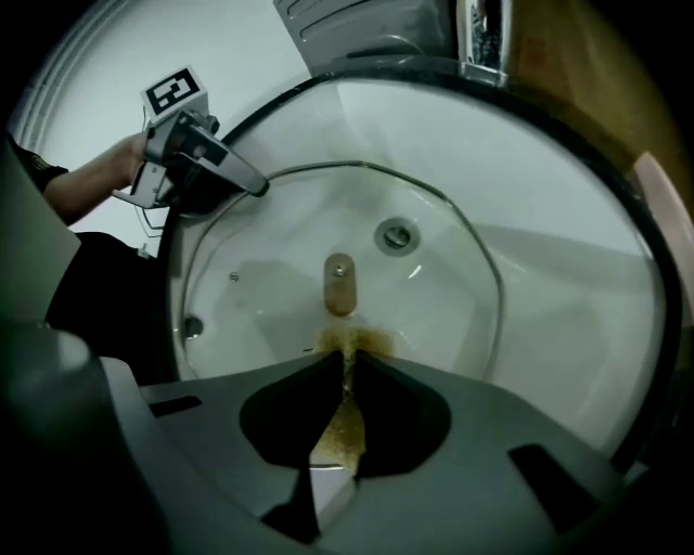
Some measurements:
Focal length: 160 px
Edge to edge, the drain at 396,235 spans six centimetres.
